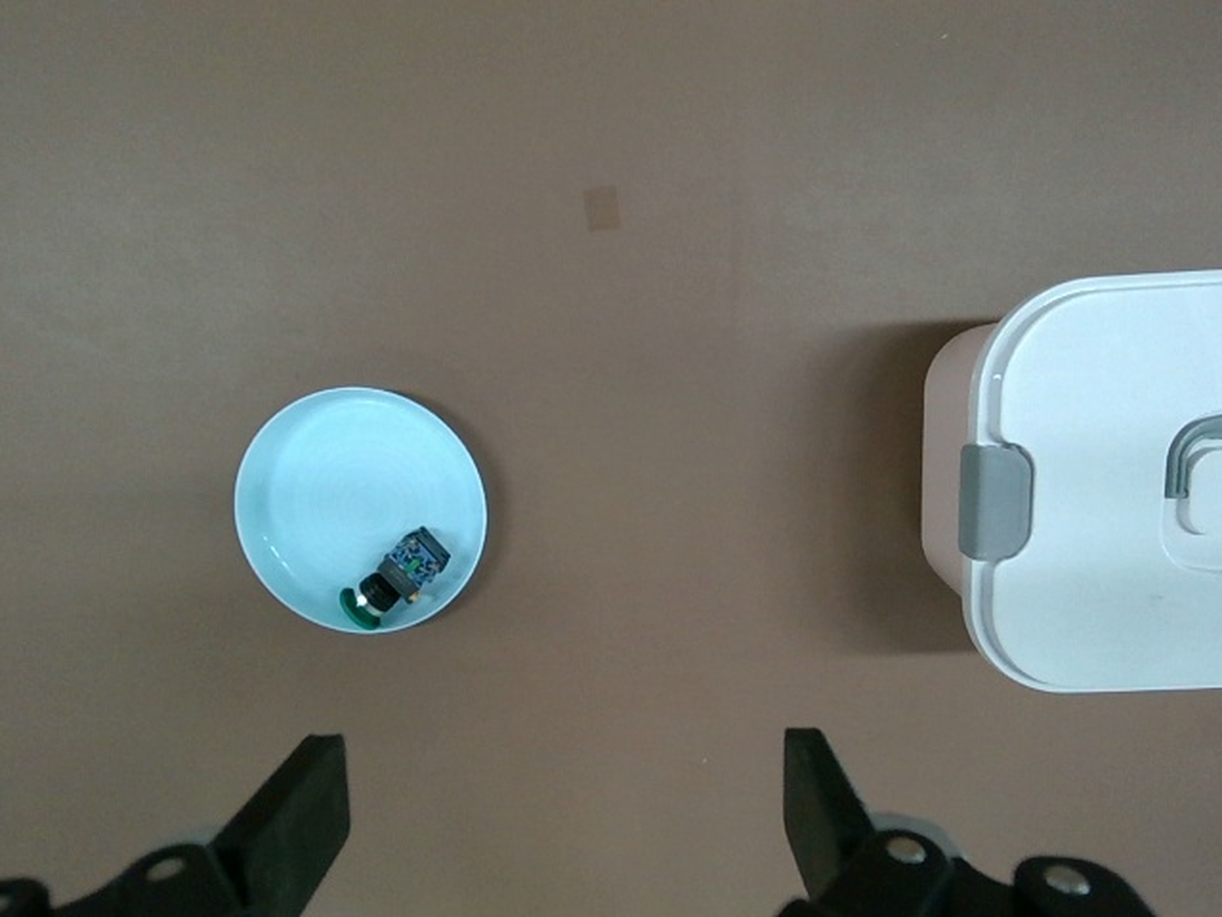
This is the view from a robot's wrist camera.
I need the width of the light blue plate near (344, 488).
187mm

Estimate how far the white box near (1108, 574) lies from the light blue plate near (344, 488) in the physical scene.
499mm

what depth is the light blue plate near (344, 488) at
554mm

